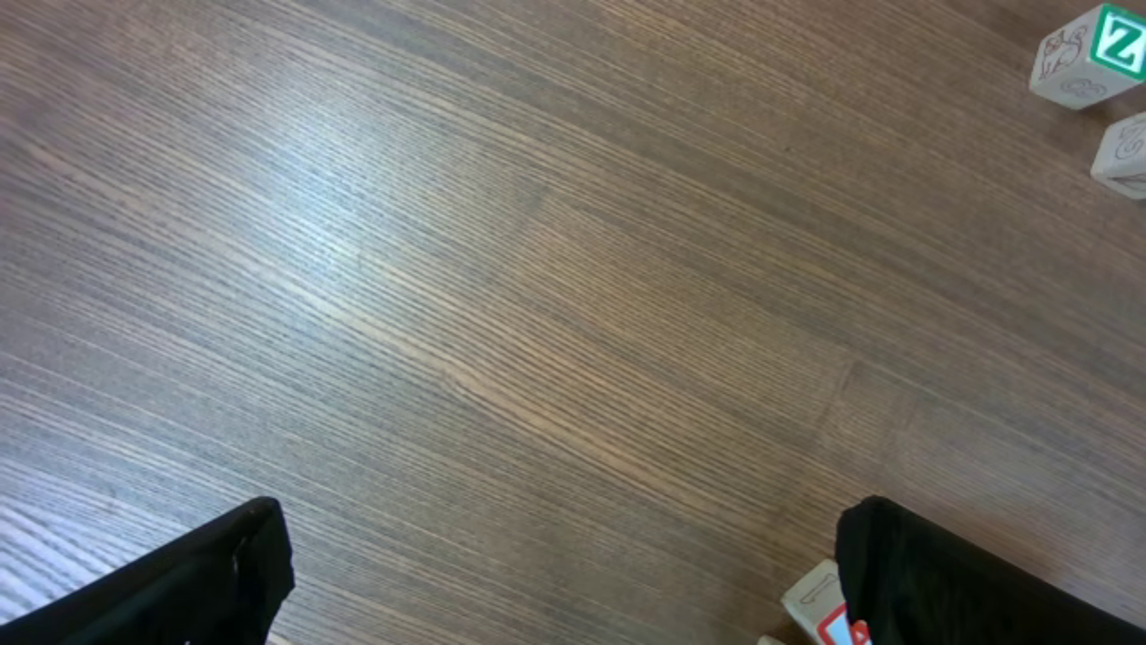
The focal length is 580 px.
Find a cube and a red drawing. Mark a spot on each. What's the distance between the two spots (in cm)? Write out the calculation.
Cube: at (1112, 163), depth ~ 28.1 cm
Red drawing: at (1064, 47), depth ~ 27.7 cm
Offset across the image ~ 6.1 cm
Depth offset = 28.1 - 27.7 = 0.4 cm
Straight-line distance = sqrt(offset across the image**2 + depth offset**2) = sqrt(6.1**2 + 0.4**2) = 6.1 cm
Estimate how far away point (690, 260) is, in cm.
26.8
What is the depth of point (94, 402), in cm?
23.8
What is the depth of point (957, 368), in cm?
27.8
